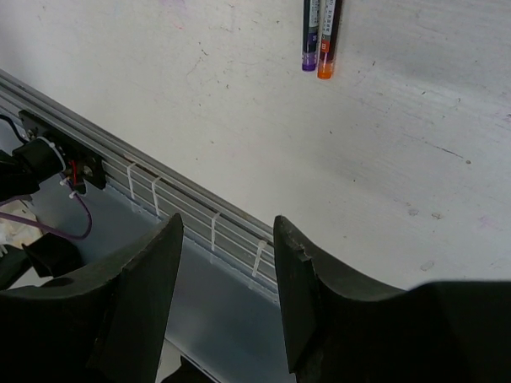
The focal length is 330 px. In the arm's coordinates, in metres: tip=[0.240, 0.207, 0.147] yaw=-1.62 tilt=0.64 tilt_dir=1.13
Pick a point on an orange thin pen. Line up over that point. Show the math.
Orange thin pen: pixel (331, 19)
Where the gripper would land: (339, 116)
Error right in the picture ~ -0.012 m
Error up in the picture ~ 0.064 m
Picture right, in the arm's axes = (cos(yaw), sin(yaw)) = (cos(-1.62), sin(-1.62)) = (-0.049, -0.999)
Picture up, in the arm's axes = (-sin(yaw), cos(yaw)) = (0.999, -0.049)
Move = error right * picture right + error up * picture up = -0.012 * (-0.049, -0.999) + 0.064 * (0.999, -0.049) = (0.065, 0.009) m
Target = tip + move = (0.240, 0.207) + (0.065, 0.009) = (0.305, 0.216) m
Distance to move = sqrt(0.065**2 + 0.009**2) = 0.066 m
Lined up before the move (within 0.02 m)? 0.066 >= 0.02, so no
